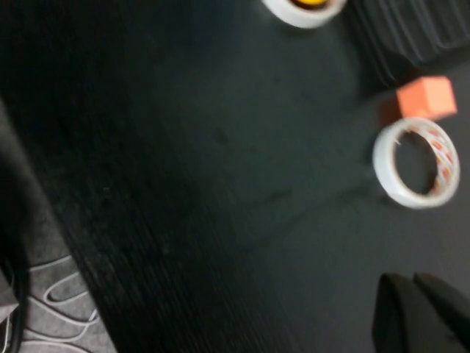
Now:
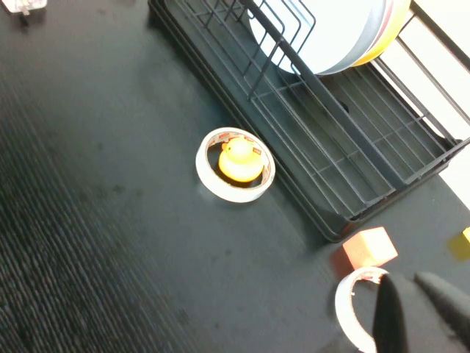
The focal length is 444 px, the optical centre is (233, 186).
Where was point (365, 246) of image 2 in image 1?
[423, 95]
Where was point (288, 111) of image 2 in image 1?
out of view
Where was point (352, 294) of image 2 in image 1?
[398, 143]
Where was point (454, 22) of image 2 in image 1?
out of view
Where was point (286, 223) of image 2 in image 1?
[343, 59]
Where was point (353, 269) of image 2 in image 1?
[401, 118]
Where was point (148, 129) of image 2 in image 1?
out of view
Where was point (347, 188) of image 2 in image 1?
[419, 31]
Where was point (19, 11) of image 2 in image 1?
out of view
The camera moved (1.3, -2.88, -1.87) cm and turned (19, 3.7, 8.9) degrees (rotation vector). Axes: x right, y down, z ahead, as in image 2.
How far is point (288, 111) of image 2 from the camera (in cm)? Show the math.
Same point in image 1: out of view, so can't triangulate
Depth ≈ 58.7 cm
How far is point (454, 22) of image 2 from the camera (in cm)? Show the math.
Same point in image 1: out of view, so can't triangulate
Depth ≈ 64.0 cm
